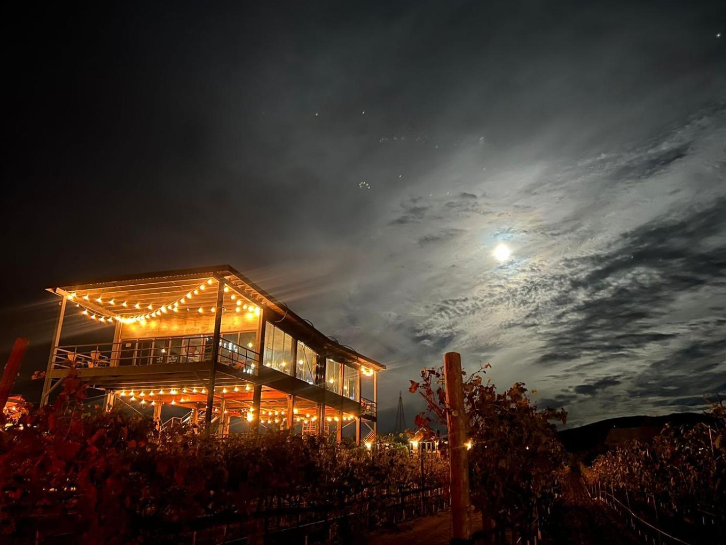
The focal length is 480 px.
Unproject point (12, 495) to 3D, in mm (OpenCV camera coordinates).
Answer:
(-3471, 2203, 4742)

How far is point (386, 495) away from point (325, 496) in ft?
13.0

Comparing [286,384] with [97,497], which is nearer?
[97,497]

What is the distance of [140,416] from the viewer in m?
6.71

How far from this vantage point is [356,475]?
14.6m

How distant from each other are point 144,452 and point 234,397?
18903mm

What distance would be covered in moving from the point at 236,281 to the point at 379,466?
8865 millimetres

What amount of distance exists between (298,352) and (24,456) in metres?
21.8

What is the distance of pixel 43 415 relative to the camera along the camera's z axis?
4989mm

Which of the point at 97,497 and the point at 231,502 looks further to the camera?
the point at 231,502

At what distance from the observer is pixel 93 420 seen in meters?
6.00

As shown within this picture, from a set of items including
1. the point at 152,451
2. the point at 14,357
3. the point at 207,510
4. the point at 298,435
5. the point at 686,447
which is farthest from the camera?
the point at 686,447

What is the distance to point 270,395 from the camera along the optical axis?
2471 cm

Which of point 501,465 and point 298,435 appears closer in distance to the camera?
point 501,465

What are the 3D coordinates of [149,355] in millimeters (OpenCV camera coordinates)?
(-10038, 3930, 22495)

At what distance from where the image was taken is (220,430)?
23540 millimetres

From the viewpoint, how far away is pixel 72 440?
506 cm

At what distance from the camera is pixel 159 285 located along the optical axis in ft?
64.3

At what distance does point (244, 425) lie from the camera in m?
26.8

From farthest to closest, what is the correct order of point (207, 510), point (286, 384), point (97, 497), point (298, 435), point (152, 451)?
point (286, 384)
point (298, 435)
point (207, 510)
point (152, 451)
point (97, 497)

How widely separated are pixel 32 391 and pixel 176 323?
17472 mm

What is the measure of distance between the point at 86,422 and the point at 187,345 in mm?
17408

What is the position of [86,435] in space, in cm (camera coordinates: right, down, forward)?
(-301, 178, 522)
